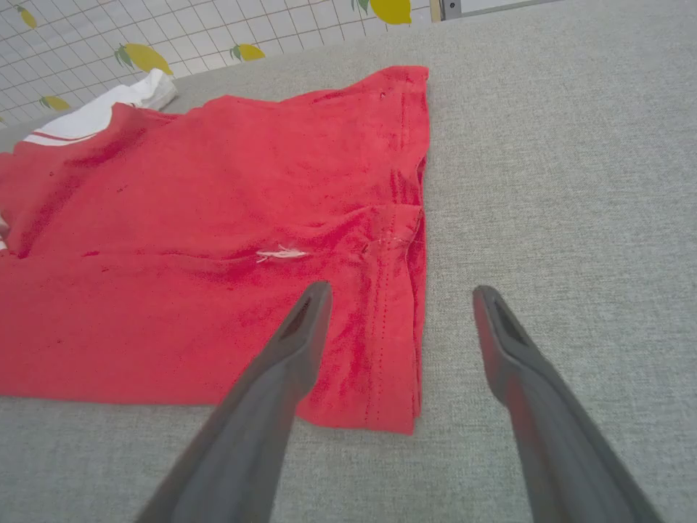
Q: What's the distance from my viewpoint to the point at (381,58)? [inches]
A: Roughly 11.8 inches.
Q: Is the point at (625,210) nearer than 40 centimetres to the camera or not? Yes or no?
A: Yes.
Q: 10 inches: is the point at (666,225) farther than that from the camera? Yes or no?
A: No.
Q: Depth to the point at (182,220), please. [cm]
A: Roughly 23.8 centimetres.
